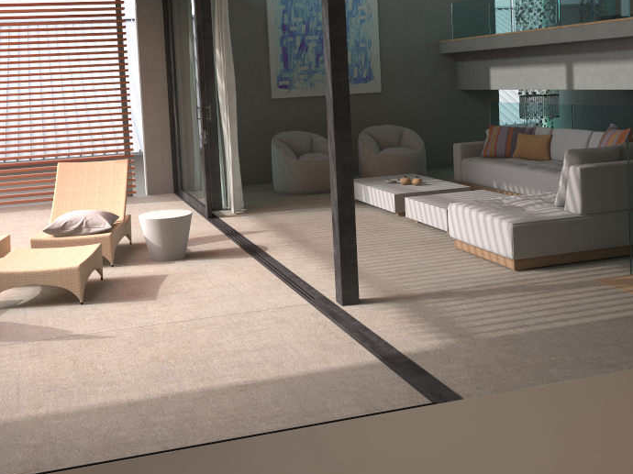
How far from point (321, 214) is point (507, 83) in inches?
154

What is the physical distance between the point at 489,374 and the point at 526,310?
1.14m

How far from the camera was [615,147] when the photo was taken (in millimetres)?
6417

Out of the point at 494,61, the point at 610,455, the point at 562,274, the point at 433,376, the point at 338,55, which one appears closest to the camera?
the point at 610,455

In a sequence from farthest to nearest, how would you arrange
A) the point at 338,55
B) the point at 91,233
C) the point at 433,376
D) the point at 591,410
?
the point at 91,233
the point at 338,55
the point at 433,376
the point at 591,410

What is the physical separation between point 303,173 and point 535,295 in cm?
530

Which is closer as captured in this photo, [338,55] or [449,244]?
[338,55]

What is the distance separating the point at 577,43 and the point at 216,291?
5.94 meters

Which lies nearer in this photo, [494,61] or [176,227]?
[176,227]

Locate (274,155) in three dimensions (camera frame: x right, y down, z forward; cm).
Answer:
(-55, -107, 1065)

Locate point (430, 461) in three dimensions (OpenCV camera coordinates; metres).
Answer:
(0.18, 0.36, 1.37)

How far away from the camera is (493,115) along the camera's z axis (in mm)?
12649

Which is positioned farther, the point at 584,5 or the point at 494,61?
the point at 494,61

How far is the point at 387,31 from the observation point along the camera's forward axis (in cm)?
1202

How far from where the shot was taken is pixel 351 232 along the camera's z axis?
542 centimetres

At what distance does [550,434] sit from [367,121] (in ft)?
35.8

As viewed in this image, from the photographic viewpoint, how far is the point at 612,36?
28.3 feet

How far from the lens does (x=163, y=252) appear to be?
7.09 metres

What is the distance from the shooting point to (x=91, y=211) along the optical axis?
718cm

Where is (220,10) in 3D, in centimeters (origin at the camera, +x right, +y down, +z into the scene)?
(-109, -257, 897)

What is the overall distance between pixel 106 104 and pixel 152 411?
12140 mm

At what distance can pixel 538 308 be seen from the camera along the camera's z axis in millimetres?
5259

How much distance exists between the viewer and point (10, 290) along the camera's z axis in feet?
20.9
